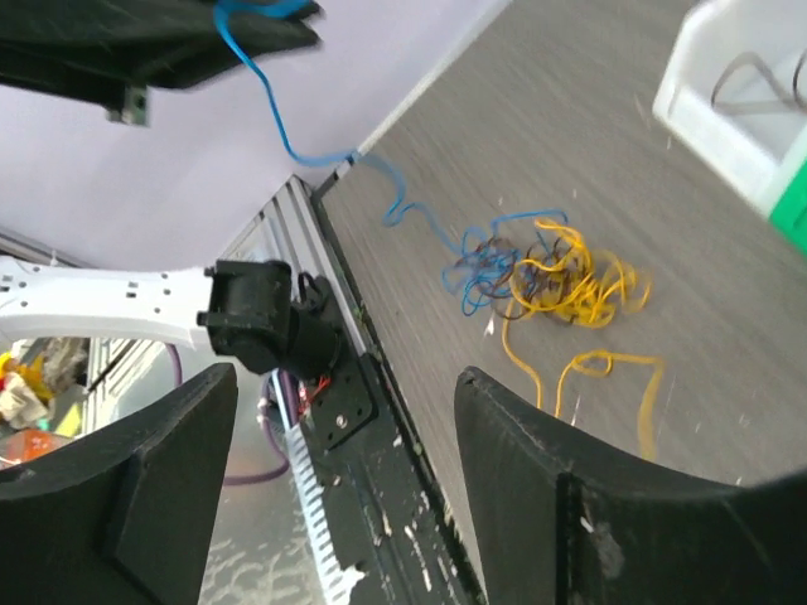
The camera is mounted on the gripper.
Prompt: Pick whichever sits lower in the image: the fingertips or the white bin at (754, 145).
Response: In the image, the fingertips appear lower than the white bin at (754, 145).

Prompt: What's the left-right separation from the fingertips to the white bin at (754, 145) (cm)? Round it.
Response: Roughly 24 cm right for the white bin at (754, 145).

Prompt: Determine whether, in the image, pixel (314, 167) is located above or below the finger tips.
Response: In the image, pixel (314, 167) is above the finger tips.

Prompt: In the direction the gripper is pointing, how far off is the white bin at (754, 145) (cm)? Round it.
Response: Around 19 cm forward.

